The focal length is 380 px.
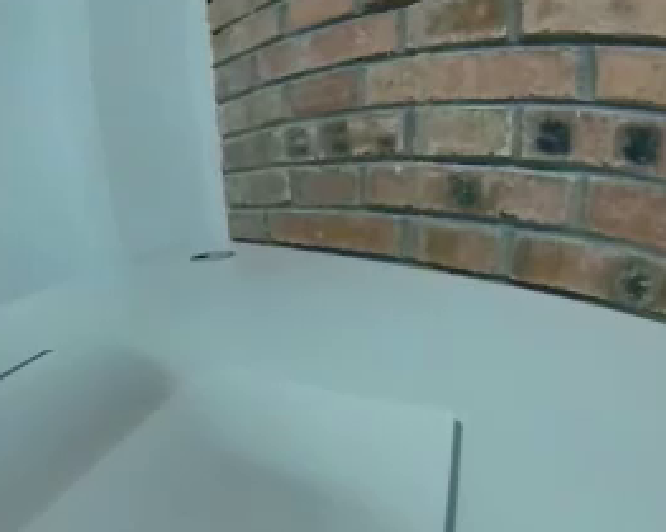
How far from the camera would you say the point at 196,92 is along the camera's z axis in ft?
2.036

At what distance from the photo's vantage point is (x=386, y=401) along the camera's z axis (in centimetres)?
19.2

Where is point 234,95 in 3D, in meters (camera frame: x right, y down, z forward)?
(-0.152, -0.280, 0.607)

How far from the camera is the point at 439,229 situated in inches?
17.15

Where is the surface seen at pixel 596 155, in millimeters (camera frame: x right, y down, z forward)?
(235, -108, 322)

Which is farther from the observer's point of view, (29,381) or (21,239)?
(21,239)

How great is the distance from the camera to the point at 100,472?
13.3 centimetres

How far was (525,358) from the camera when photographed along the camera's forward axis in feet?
0.784

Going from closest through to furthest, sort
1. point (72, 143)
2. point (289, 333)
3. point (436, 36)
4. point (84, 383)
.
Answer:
point (84, 383), point (289, 333), point (436, 36), point (72, 143)

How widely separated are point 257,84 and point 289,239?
23.9cm

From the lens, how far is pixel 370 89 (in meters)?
0.456

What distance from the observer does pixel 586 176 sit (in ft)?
1.085

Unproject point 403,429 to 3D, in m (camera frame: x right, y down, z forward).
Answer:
(0.035, 0.075, 0.169)

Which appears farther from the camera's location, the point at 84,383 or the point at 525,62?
the point at 525,62

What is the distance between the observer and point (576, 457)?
146mm

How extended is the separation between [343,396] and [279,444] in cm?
5.1

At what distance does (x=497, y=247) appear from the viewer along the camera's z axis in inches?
15.65

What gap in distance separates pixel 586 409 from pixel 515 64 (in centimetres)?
32.0

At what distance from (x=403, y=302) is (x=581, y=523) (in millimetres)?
243

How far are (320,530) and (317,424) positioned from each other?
63 millimetres

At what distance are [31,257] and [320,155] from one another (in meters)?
0.427

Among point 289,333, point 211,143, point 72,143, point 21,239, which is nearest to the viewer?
point 289,333

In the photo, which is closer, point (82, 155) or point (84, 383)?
point (84, 383)
